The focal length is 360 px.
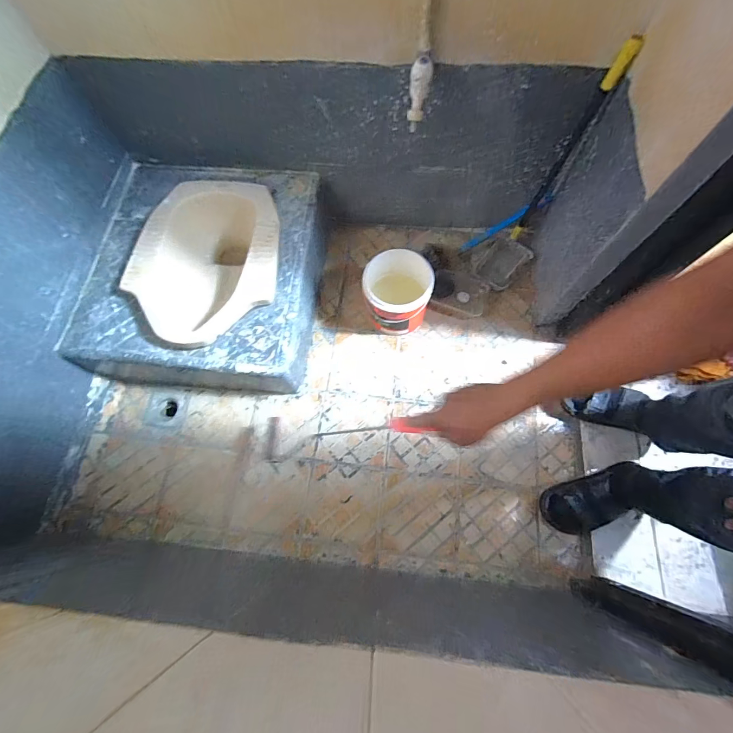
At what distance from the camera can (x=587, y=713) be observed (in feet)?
1.094

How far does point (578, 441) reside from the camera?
945mm

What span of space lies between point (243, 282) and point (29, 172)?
0.506m

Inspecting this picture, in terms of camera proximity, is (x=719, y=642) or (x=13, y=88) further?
(x=13, y=88)

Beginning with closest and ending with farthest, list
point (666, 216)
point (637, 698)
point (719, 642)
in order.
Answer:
point (637, 698) → point (719, 642) → point (666, 216)

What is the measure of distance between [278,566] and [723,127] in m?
1.116

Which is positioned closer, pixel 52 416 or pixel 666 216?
pixel 666 216

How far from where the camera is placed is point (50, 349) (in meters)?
0.864

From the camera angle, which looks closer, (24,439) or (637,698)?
(637,698)

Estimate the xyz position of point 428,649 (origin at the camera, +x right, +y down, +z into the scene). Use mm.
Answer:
(75, 344, 432)

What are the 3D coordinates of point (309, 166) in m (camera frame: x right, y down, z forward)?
(-0.163, -0.571, 1.015)

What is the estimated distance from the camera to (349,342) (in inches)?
42.37

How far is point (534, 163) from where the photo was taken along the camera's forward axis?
3.021 ft

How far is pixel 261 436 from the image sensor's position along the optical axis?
995 mm

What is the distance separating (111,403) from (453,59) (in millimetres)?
1213

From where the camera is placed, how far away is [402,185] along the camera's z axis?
102.1cm

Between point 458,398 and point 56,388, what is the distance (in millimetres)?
1010

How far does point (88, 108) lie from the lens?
2.890 ft

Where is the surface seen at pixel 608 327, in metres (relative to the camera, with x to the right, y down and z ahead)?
(0.262, -0.042, 0.387)

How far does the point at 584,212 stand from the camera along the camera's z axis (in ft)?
2.684

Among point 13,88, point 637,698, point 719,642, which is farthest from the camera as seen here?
point 13,88

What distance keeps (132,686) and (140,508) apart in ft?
2.464

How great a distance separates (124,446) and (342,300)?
2.452ft
